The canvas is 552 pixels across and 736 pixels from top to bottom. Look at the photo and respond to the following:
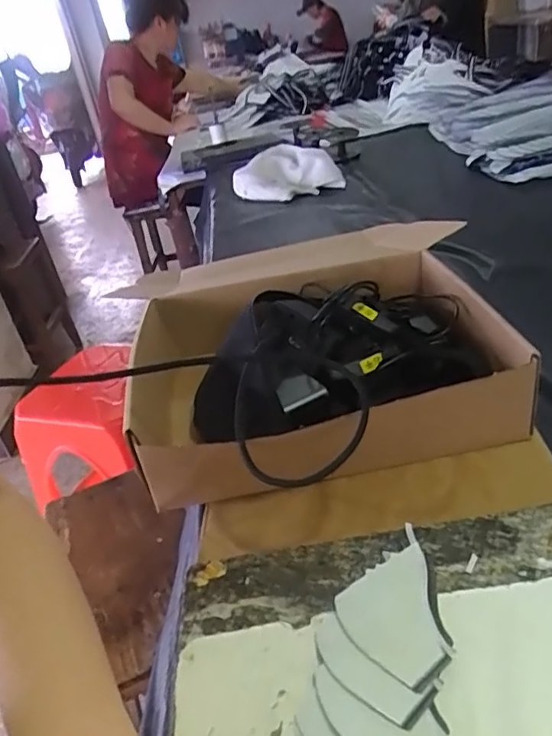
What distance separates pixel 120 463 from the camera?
104.9 cm

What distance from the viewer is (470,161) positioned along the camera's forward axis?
4.319ft

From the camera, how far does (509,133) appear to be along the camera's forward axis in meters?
1.337

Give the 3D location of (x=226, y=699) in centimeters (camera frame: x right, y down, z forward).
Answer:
(-2.7, 18.3, 31.4)

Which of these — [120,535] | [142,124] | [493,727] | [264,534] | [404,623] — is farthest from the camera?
[142,124]

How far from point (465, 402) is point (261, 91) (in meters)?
1.924

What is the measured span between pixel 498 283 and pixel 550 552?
1.941ft

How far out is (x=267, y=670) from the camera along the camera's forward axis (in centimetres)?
32.5

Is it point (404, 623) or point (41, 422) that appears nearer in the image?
point (404, 623)

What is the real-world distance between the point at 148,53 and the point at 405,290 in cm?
219.3

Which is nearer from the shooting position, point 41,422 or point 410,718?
point 410,718

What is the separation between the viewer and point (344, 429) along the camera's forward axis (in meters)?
0.422

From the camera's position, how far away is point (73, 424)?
1.080 meters

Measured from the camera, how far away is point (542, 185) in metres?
1.165

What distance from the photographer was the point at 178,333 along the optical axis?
68.5cm

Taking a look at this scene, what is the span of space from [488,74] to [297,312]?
1235mm

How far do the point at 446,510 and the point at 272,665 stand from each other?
17.7cm

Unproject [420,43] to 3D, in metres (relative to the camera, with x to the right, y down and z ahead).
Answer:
(0.465, -1.046, 1.833)

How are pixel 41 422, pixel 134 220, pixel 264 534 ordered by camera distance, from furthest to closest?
pixel 134 220 > pixel 41 422 > pixel 264 534

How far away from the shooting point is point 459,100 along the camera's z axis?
61.17 inches

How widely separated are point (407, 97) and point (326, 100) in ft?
2.525

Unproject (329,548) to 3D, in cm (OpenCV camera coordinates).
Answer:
(3.6, 12.4, 39.0)

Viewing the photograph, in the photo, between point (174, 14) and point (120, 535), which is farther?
point (174, 14)
